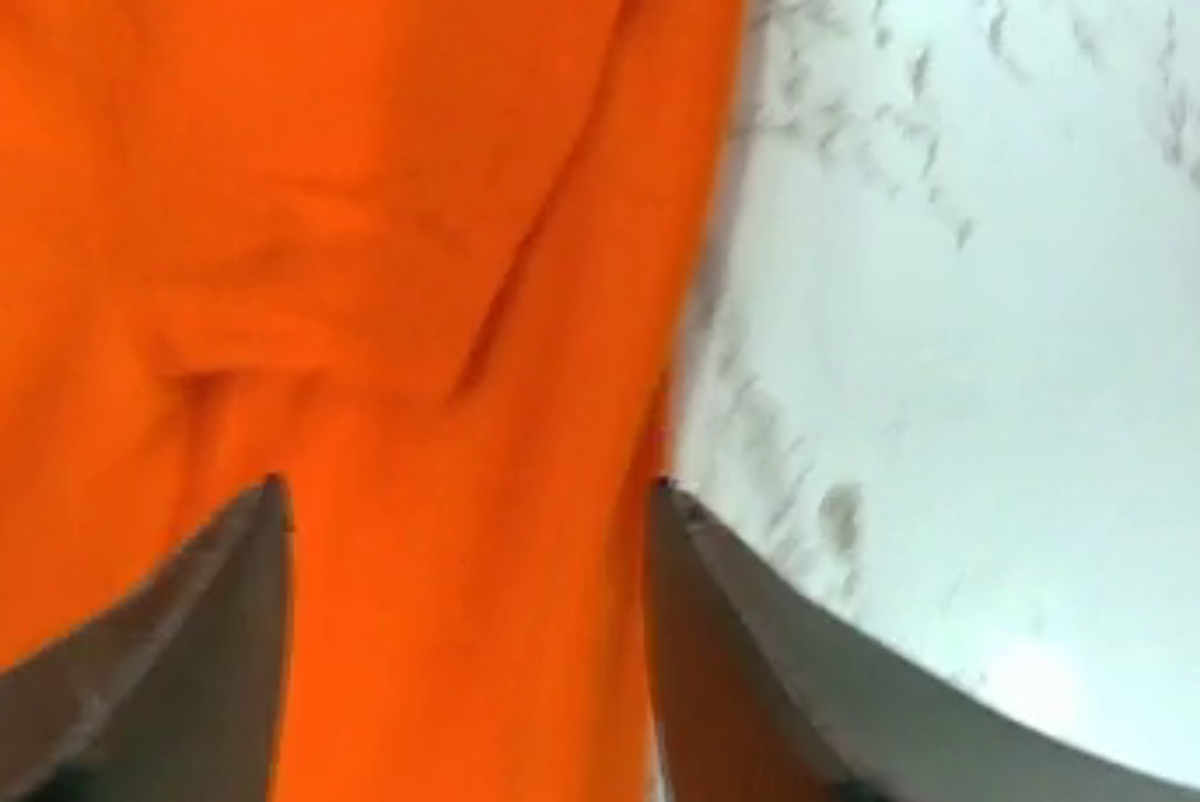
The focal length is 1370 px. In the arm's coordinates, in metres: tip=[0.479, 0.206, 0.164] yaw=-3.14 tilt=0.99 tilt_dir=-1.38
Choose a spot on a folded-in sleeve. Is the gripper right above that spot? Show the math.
Folded-in sleeve: pixel (425, 15)
Spot straight below the gripper: (659, 495)
Offset right in the picture: about -0.046 m
Offset up in the picture: about 0.102 m
Picture right, in the arm's axes = (cos(yaw), sin(yaw)) = (cos(-3.14), sin(-3.14)) = (-1.000, -0.002)
Picture up, in the arm's axes = (-sin(yaw), cos(yaw)) = (0.002, -1.000)
Move = offset right * picture right + offset up * picture up = -0.046 * (-1.000, -0.002) + 0.102 * (0.002, -1.000) = (0.046, -0.102) m
Goal = tip + move = (0.479, 0.206) + (0.046, -0.102) = (0.525, 0.104) m
Distance to move = sqrt(0.046^2 + (-0.102)^2) = 0.112 m
Lined up (within 0.02 m)? 0.112 >= 0.02, so no
